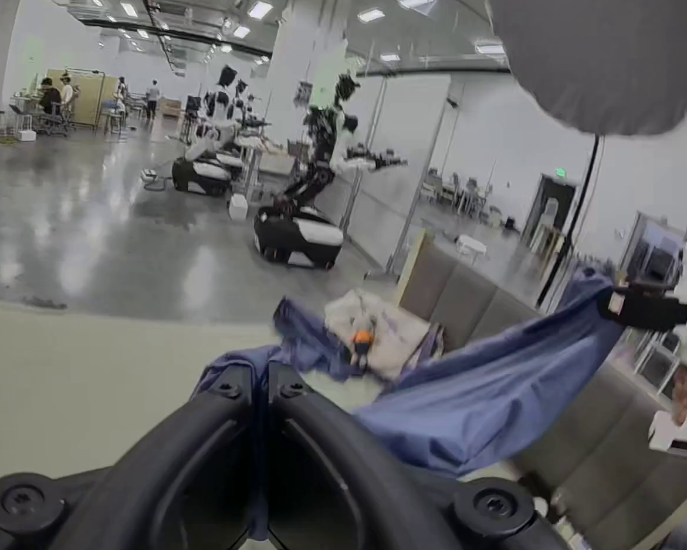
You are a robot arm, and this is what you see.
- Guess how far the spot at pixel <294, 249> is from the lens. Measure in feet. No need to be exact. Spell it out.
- Eight feet.
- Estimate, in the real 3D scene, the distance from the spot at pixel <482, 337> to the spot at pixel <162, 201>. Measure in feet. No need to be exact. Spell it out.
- Eleven feet.
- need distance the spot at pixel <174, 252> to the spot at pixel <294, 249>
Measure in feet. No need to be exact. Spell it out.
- Three feet.
